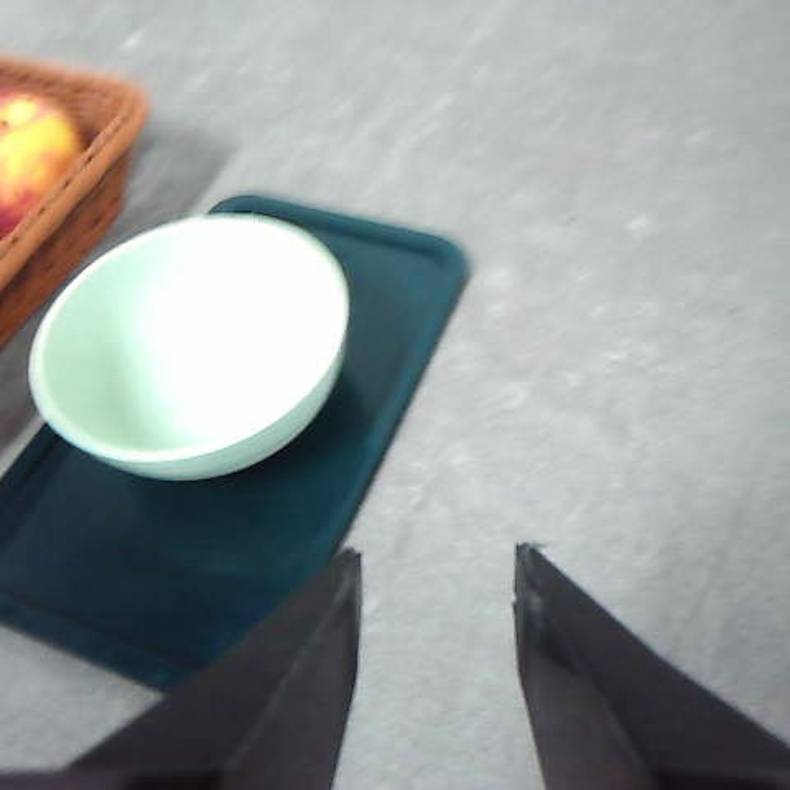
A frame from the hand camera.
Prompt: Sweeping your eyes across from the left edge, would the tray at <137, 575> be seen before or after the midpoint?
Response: before

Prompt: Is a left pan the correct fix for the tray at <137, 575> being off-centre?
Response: yes

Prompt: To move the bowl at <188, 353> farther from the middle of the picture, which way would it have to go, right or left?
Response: left

